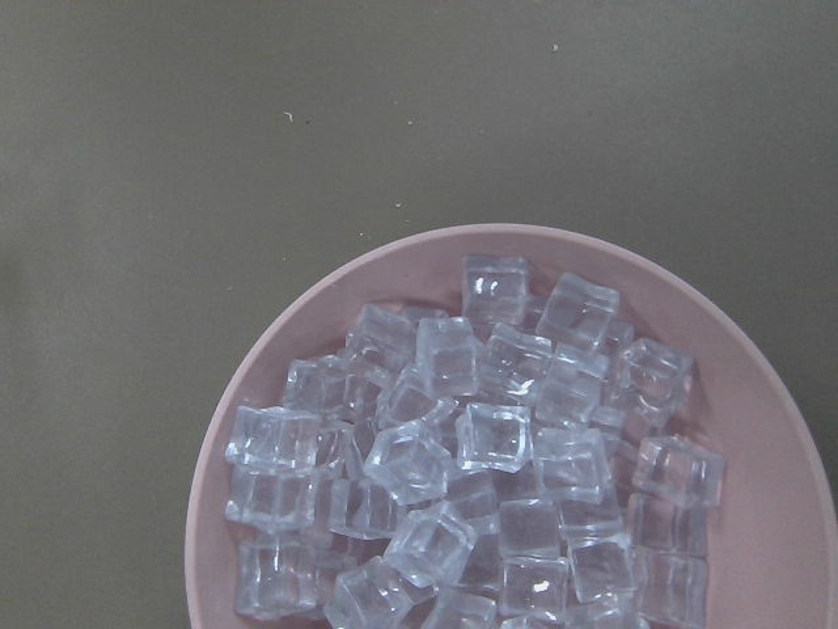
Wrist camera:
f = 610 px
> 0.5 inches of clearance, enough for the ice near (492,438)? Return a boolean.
False
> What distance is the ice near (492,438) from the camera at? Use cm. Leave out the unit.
22.7
